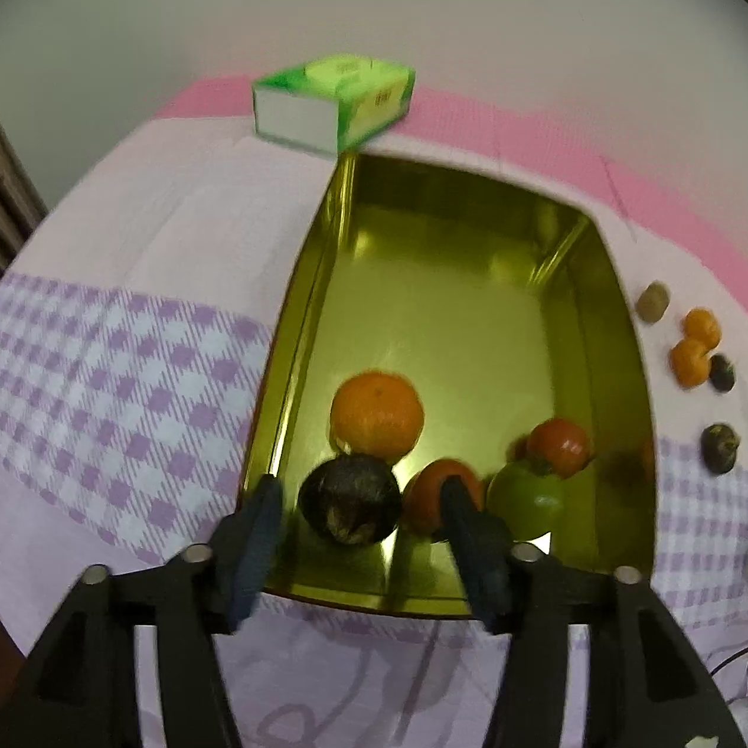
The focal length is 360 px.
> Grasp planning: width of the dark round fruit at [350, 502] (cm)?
4.0 centimetres
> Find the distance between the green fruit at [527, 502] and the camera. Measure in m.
0.135 metres
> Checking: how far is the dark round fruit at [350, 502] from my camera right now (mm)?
126 millimetres
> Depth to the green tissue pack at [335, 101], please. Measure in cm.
20.8 centimetres
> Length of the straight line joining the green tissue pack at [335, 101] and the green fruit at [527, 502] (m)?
0.288 metres
